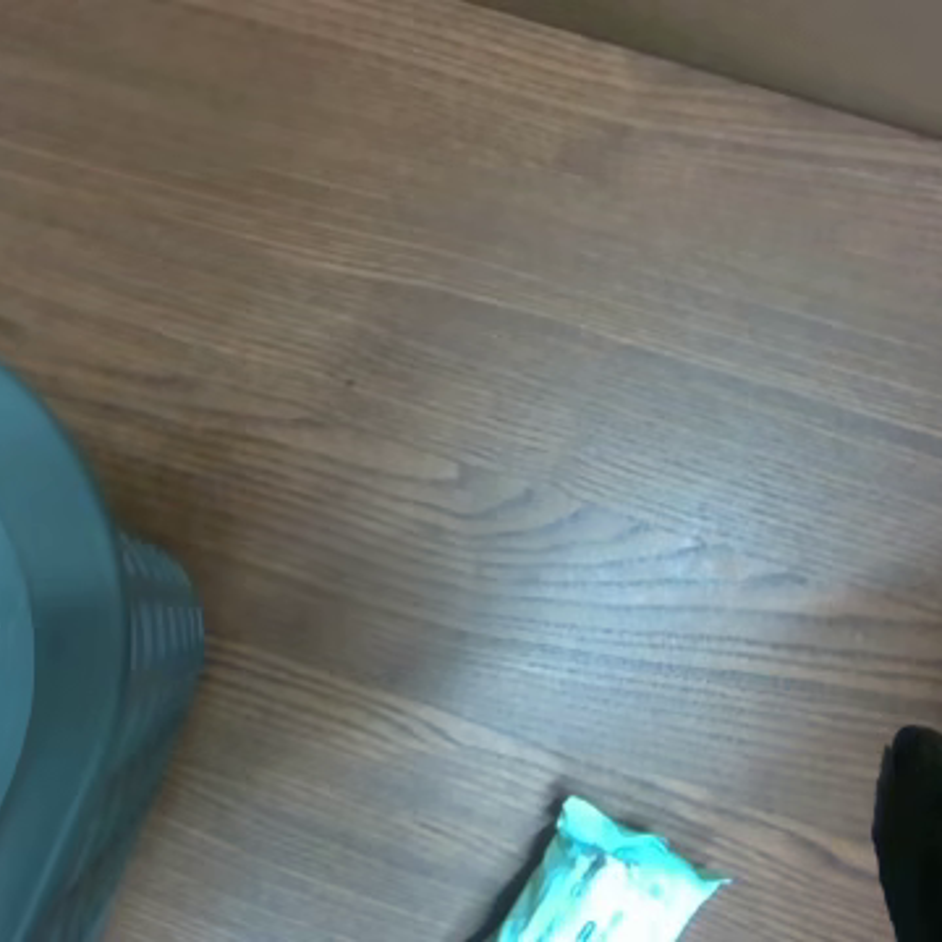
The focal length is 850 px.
<question>Compute the x-y correction (tool frame, no approach) needed to point the gripper at the teal packet. Roughly is fine.</question>
<answer>9 centimetres right and 27 centimetres down, then it's aligned.</answer>
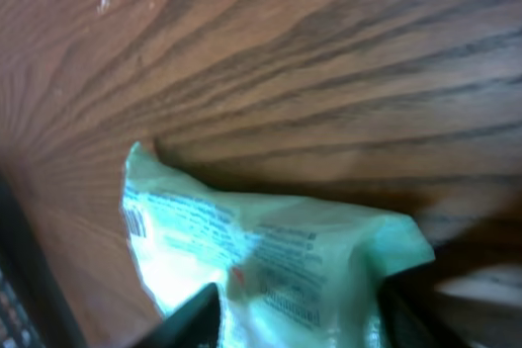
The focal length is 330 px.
<question>Compute the x-y correction (tool frame, no approach) needed to point the gripper at the light green packet. Roughly is fine.</question>
<answer>0 centimetres left and 2 centimetres up, then it's aligned.</answer>
